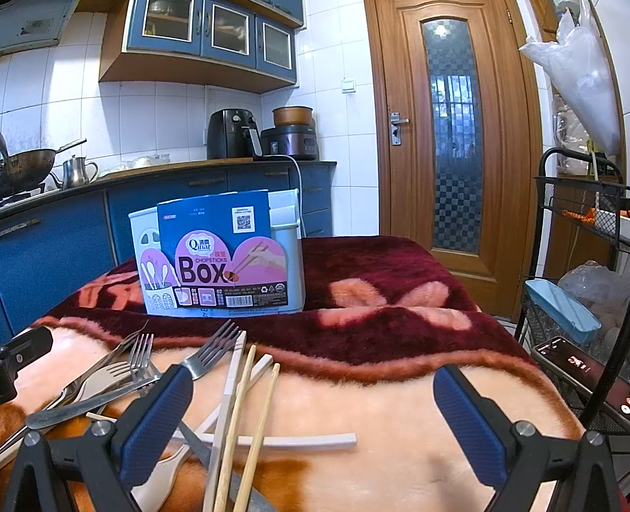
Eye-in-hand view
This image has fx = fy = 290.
Q: How far is the box seen at (x=221, y=258) from me, looking through this camera?
A: Approximately 26.3 cm.
Q: What is the direct line distance between the blanket-covered worktop seen at (x=406, y=453) and the box seen at (x=221, y=258)?
A: Approximately 22.1 cm.
Q: Nearer to camera: the spot at (x=242, y=359), or the blanket-covered worktop seen at (x=406, y=453)?
A: The blanket-covered worktop seen at (x=406, y=453).
